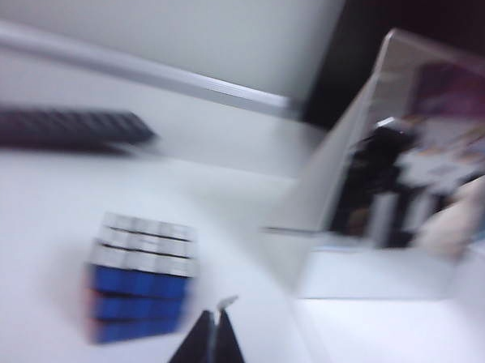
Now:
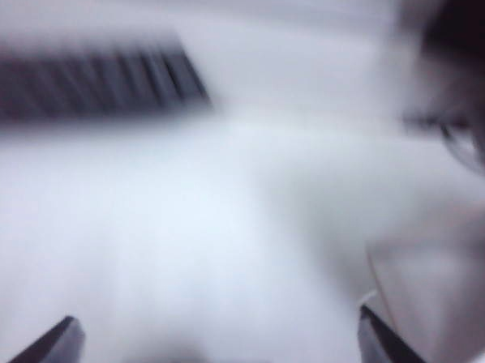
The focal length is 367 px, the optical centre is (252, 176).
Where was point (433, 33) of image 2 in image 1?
[307, 121]
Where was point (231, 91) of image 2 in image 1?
[175, 154]
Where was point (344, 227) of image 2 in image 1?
[251, 220]
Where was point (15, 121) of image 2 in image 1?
[24, 152]
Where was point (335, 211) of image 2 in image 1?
[245, 213]
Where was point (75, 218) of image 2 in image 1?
[67, 196]
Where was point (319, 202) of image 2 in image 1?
[235, 209]
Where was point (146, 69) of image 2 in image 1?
[118, 129]
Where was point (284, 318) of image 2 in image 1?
[206, 251]
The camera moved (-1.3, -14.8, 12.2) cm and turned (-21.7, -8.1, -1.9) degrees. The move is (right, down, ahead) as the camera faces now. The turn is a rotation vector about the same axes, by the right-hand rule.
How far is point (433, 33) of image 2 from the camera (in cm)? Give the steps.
In image 1: (307, 121)
Lens distortion: small
Corrected for the turn = (307, 121) rotated by (21.7, 8.1, 1.9) degrees = (379, -40)
Shift in y = -40 - 33 = -73 px
Pixels from centre = -40 - 176 = -216 px
Depth = (focal length · move down - pixels from centre · move ahead) / shift = (367 · (-14.8) - (-216) · 12.2) / (-73) = (-5431.6 - (-2635.2)) / (-73) = -2796.4 / (-73) = 38.3 cm
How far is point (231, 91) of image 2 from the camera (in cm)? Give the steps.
In image 1: (175, 154)
Lens distortion: small
Corrected for the turn = (175, 154) rotated by (21.7, 8.1, 1.9) degrees = (227, 4)
Shift in y = 4 - 91 = -87 px
Pixels from centre = 4 - 176 = -172 px
Depth = (focal length · move down - pixels from centre · move ahead) / shift = (367 · (-14.8) - (-172) · 12.2) / (-87) = (-5431.6 - (-2098.4)) / (-87) = -3333.2 / (-87) = 38.3 cm
